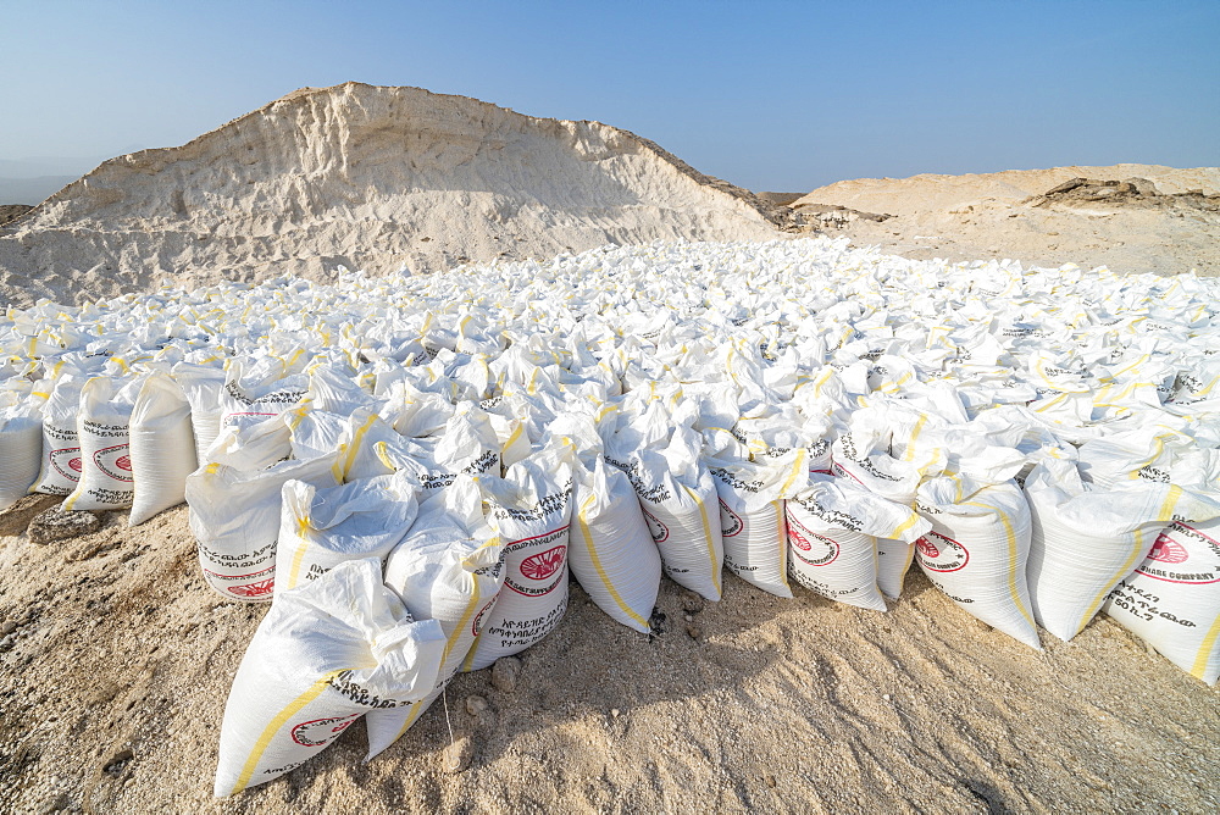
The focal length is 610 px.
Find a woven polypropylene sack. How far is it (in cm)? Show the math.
Position in the image: (443, 588)
Edges: (372, 757), (472, 478)
Size in the image = sqrt((472 - 372)^2 + (757 - 478)^2) = 296 px
Physical size: about 72.0 cm
Depth = focal length * physical size / size in the image = 610 * 72.0 / 296 = 148.4 cm
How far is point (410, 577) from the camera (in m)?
1.470
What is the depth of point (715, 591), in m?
1.922
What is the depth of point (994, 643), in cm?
184.4
